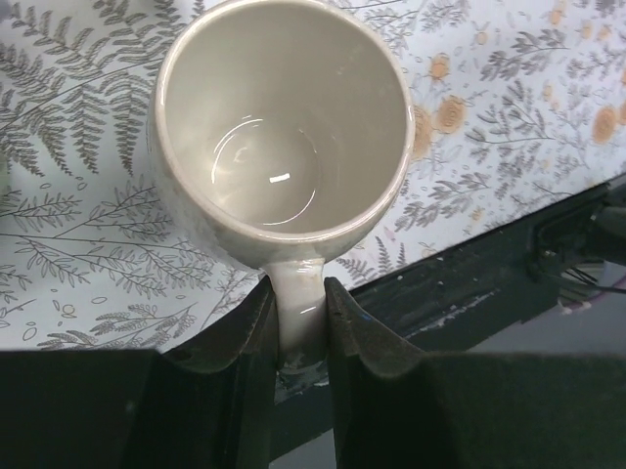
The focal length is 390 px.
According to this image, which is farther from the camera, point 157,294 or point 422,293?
point 422,293

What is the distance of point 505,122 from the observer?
0.337m

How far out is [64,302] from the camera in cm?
22.0

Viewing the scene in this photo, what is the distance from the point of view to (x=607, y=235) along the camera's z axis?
0.405 metres

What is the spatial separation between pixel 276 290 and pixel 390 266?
219 mm

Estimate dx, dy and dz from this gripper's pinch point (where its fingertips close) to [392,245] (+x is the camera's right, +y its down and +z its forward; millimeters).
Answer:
(73, -12, 168)

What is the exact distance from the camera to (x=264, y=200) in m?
0.159

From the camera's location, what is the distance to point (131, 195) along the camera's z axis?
22.1cm

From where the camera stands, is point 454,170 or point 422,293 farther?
point 422,293

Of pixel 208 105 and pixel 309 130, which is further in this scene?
pixel 309 130

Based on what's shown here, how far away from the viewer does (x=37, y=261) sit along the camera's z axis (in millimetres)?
209

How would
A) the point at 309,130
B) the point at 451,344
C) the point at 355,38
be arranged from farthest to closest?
the point at 451,344, the point at 309,130, the point at 355,38

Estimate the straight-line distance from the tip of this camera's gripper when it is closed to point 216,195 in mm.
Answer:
49

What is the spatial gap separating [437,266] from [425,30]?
0.194 meters

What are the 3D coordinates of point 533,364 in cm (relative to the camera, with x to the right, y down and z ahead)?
(2.0, 1.1, 3.3)

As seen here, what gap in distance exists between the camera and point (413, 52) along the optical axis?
0.910 ft

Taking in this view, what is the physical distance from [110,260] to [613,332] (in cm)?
64.9

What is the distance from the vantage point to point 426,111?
0.297 m

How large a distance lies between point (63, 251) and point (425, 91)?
26.9cm

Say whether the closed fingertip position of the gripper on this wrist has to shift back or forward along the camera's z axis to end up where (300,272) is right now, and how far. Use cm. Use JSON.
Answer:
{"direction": "back", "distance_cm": 3.4}

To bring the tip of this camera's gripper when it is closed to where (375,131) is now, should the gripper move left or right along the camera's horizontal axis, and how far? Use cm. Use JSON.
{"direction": "right", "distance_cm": 2.6}

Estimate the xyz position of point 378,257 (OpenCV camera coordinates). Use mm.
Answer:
(59, 16, 314)

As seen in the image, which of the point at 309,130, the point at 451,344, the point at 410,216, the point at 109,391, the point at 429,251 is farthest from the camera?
the point at 451,344

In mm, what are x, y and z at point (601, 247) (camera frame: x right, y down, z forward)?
(323, 11, 414)

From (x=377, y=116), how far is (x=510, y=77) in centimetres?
26.3

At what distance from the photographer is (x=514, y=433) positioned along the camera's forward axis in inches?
1.17

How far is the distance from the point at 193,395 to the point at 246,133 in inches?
5.15
